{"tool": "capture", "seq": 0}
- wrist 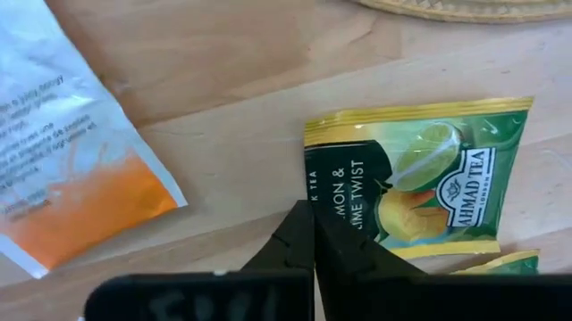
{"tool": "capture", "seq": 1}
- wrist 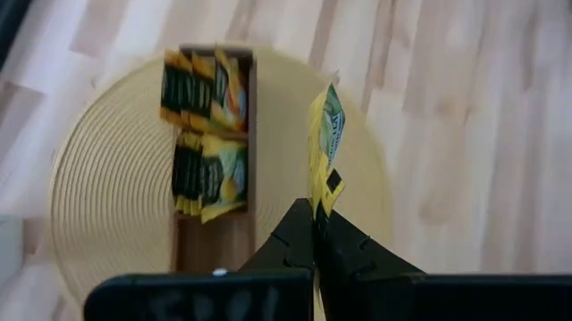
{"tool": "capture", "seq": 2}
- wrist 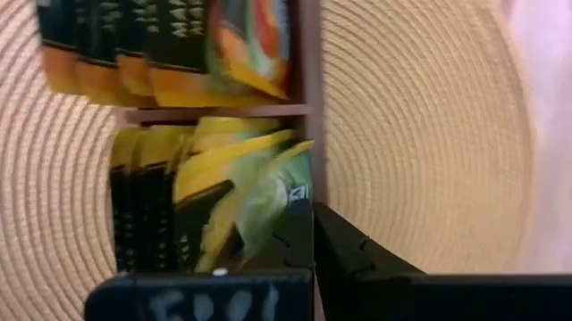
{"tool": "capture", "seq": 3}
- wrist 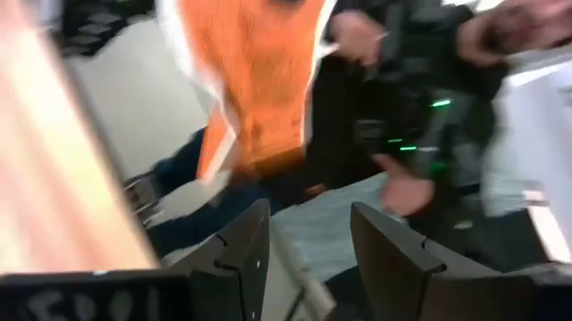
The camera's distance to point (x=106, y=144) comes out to 49 cm.
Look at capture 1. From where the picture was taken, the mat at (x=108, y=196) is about 30 cm away.
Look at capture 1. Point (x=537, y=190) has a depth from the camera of 37 cm.
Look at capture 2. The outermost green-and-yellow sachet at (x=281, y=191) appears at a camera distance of 10 cm.
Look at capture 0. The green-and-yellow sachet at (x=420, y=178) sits 10 cm from the camera.
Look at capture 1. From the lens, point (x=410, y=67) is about 37 cm away.
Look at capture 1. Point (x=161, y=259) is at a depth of 30 cm.
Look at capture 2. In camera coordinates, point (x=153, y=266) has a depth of 9 cm.
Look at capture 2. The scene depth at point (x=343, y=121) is 17 cm.
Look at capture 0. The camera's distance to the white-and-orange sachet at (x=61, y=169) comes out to 9 cm.
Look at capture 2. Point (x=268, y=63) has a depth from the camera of 10 cm.
